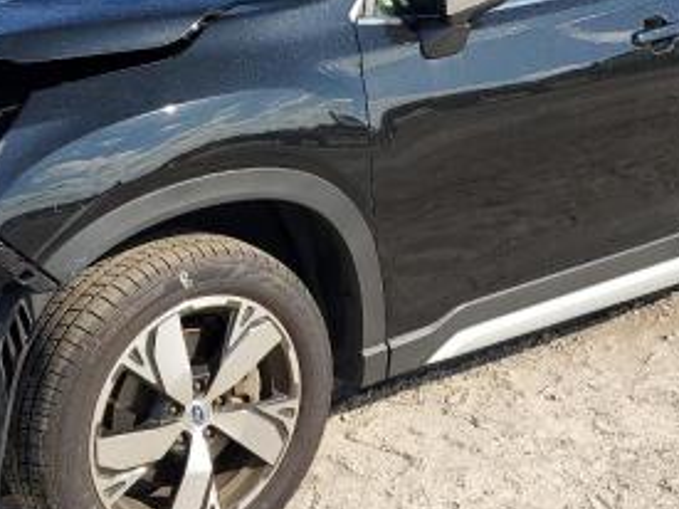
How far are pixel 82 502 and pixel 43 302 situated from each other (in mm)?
459

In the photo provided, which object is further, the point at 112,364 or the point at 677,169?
the point at 677,169

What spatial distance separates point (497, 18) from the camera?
344cm

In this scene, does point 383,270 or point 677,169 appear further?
point 677,169

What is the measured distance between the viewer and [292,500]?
351 centimetres

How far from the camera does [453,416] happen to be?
3976 millimetres

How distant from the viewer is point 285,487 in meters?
3.29

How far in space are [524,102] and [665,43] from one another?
0.59 metres

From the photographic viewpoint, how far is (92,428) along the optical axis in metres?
2.88

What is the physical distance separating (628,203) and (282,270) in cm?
124

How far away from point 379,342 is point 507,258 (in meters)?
0.46

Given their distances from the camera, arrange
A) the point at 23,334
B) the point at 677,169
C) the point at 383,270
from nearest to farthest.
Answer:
the point at 23,334, the point at 383,270, the point at 677,169

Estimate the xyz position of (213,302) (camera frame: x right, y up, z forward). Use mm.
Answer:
(-290, -109, 3006)

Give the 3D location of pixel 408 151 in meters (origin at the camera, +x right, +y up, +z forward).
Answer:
(0.18, 0.26, 3.29)

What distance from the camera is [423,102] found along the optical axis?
3287 millimetres

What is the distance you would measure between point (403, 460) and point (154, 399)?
94 cm

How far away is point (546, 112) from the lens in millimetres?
3534

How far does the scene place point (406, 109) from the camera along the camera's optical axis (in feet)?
10.7

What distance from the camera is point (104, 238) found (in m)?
2.84

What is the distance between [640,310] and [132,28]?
2580 millimetres

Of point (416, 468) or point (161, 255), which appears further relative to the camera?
point (416, 468)

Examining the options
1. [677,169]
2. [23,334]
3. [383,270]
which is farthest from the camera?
[677,169]

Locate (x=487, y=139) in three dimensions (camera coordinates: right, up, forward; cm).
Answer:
(39, 31, 343)
